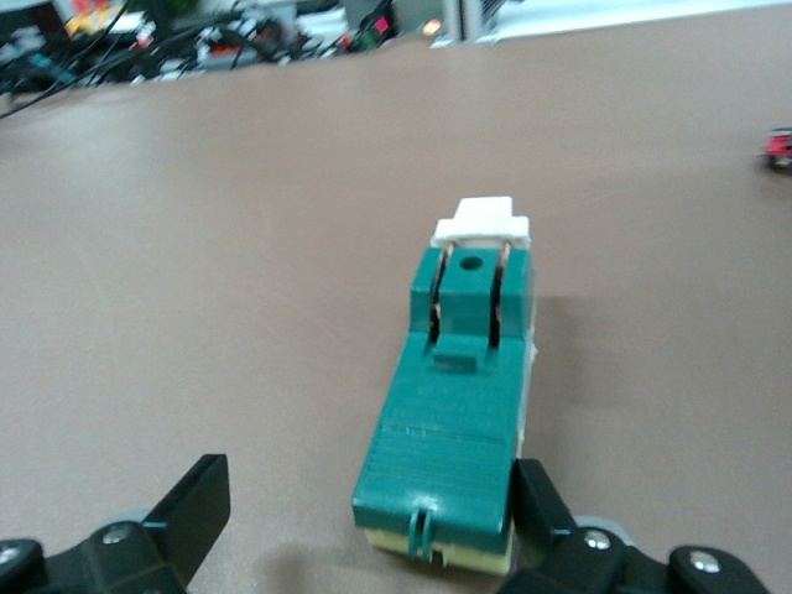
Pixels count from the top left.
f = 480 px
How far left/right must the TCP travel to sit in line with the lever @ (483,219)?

Right: 0.045 m

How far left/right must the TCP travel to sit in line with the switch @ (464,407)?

Right: 0.031 m

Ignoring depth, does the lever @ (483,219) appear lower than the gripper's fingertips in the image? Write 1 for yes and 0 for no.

0

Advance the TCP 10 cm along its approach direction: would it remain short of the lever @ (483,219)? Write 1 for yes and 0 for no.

0

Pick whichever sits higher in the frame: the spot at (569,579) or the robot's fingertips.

The robot's fingertips

